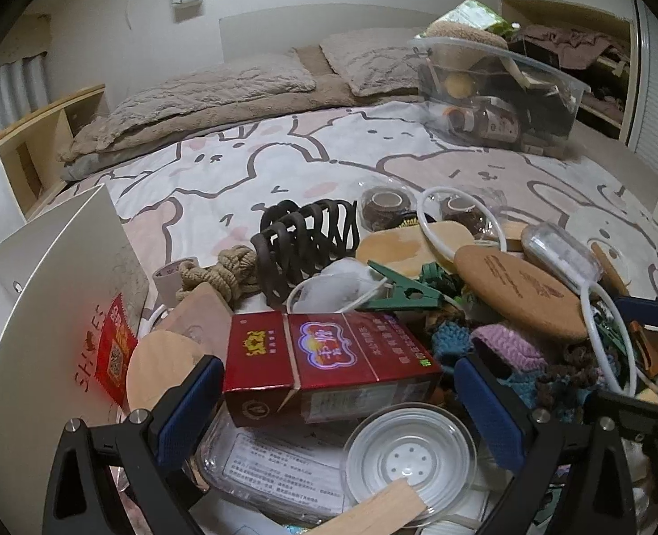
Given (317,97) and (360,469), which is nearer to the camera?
(360,469)

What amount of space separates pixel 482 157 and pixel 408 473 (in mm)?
469

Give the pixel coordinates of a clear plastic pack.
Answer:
[268, 467]

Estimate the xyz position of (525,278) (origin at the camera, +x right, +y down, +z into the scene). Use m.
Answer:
(0.112, 0.005, 0.127)

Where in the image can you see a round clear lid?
(408, 455)

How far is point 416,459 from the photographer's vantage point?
0.088m

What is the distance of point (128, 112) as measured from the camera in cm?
52.3

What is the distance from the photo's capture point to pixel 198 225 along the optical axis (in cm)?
30.1

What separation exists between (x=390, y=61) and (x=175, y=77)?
2.212ft

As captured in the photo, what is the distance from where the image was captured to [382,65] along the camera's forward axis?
645mm

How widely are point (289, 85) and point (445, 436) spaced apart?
0.797 metres

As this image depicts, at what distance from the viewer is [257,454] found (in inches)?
3.64

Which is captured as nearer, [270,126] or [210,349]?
[210,349]

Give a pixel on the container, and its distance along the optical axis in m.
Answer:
(500, 92), 0.349 m

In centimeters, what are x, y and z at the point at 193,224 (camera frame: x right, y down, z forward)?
(-16.6, -5.4, 30.5)

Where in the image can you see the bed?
[295,160]

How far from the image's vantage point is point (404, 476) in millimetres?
86

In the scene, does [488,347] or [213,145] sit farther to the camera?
[213,145]

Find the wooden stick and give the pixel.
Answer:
[362, 517]

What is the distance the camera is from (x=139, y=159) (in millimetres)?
525

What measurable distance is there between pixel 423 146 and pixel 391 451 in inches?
17.76

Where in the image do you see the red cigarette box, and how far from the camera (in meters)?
(327, 360), 0.105 meters

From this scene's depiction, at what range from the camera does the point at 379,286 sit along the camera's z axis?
0.151 meters
